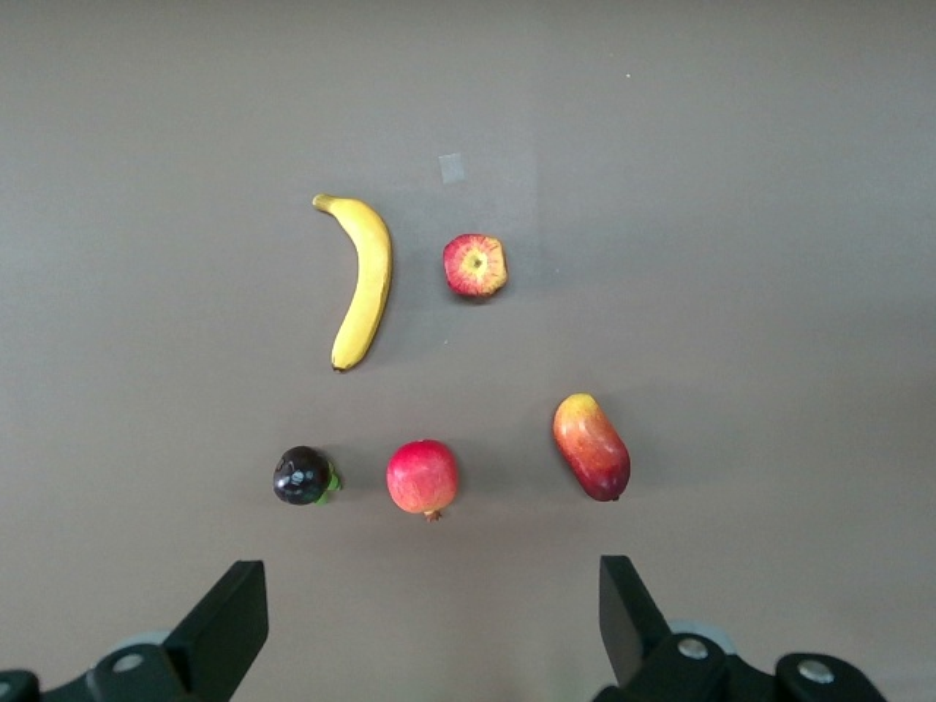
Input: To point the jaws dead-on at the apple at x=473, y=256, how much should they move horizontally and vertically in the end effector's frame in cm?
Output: 1.0 cm right; 12.7 cm up.
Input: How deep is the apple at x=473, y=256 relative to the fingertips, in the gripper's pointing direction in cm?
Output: 41.8 cm.
